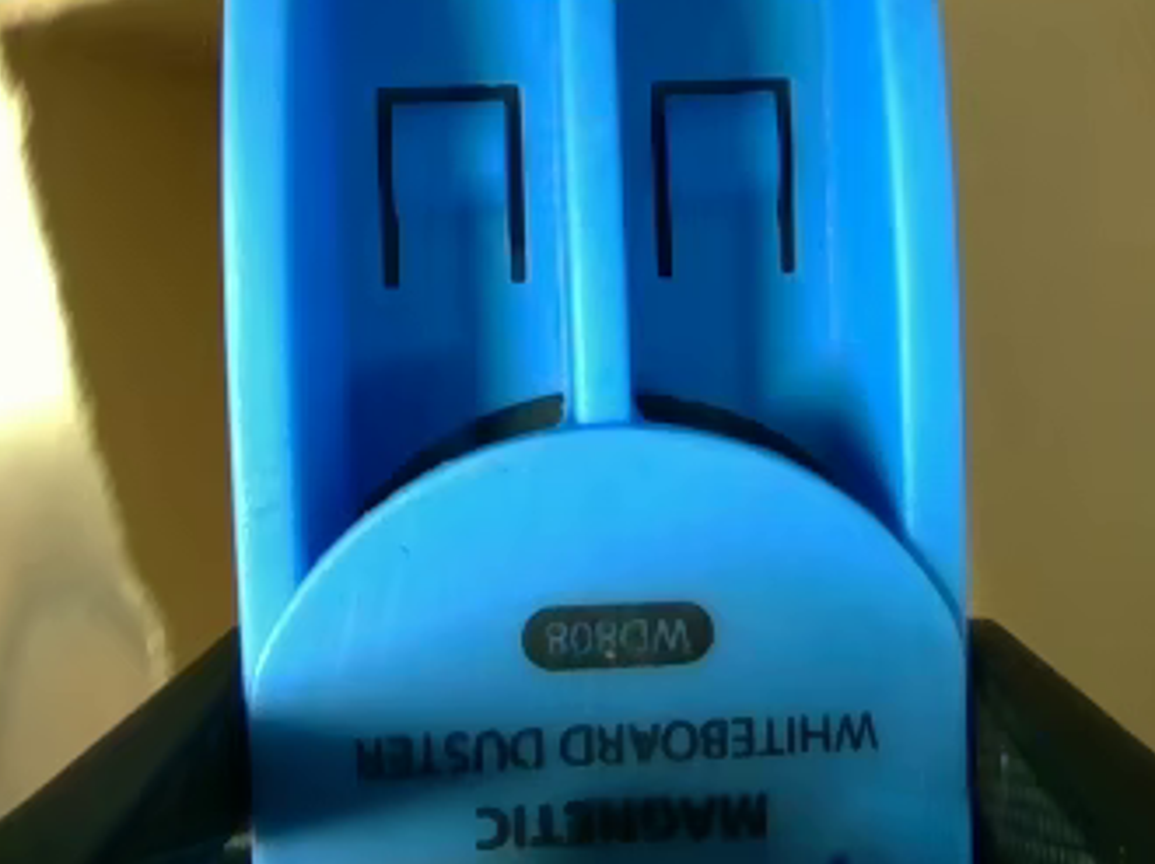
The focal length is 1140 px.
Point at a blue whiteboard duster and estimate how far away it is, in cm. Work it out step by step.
Pixel: (593, 187)
Edges: (231, 381), (955, 366)
Size in the image = sqrt((955 - 231)^2 + (381 - 366)^2) = 724 px
Actual size ≈ 5.2 cm
Distance from the camera = focal length * actual size / size in the image = 1140 * 5.2 / 724 = 8.2 cm
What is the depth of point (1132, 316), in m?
0.281
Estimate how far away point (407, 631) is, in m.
0.076
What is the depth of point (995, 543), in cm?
28.8
